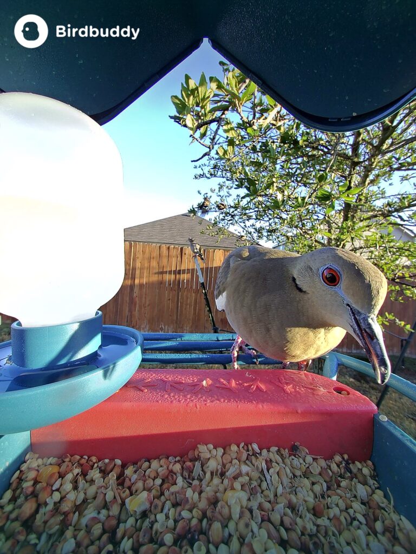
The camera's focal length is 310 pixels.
longest side of the red plastic seed bar: 18.6 cm.
